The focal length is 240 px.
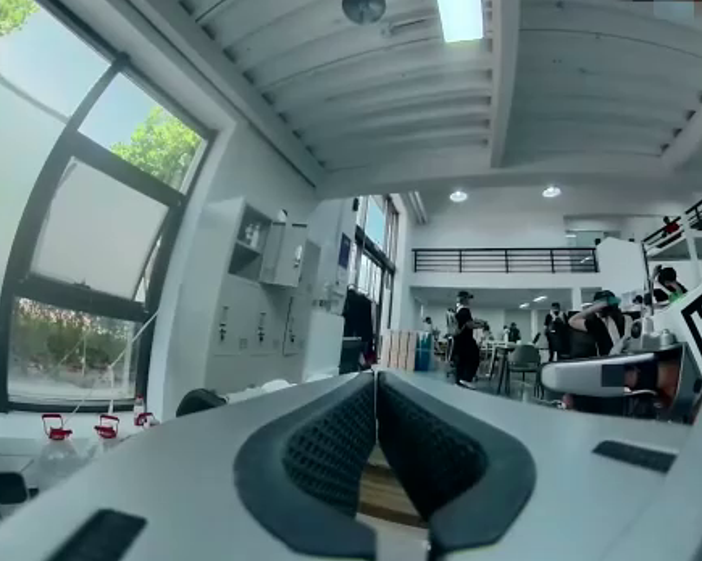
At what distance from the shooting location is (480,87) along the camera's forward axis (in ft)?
4.479

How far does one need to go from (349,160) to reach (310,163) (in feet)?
1.448

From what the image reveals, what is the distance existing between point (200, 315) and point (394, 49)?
2.076 meters

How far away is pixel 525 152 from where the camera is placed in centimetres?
185.8

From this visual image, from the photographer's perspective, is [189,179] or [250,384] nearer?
[250,384]

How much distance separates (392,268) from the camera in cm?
494.3

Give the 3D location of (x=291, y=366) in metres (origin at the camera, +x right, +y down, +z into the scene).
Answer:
(-0.474, 0.683, 1.897)

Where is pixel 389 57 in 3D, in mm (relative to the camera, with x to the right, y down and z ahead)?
(235, -1542, 1281)

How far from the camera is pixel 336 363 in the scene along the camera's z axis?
249.0 cm

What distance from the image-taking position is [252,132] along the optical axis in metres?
1.871

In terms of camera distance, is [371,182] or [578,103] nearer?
[578,103]

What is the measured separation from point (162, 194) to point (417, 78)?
207.6cm

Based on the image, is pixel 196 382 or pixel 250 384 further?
pixel 250 384

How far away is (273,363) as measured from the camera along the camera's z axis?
1.705 m

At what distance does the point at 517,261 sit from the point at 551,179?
2.650 meters

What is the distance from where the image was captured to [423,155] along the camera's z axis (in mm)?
2287

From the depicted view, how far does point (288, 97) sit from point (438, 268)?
3909 mm

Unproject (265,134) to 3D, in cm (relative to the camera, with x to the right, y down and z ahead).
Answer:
(-80.6, -130.9, 196.3)

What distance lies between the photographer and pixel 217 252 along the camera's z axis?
1355 mm

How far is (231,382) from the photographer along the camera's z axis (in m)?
1.367

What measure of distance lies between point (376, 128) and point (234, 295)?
1872 mm
